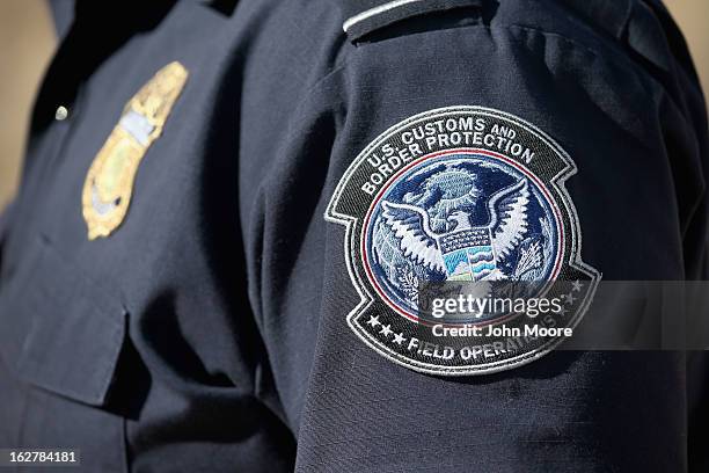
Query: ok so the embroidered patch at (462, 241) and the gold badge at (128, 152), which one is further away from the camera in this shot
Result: gold badge
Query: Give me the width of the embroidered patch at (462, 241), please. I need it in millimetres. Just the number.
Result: 89
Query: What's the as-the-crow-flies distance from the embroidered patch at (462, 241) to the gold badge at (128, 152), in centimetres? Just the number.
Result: 18.8
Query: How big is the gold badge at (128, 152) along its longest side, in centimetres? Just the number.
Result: 8.2
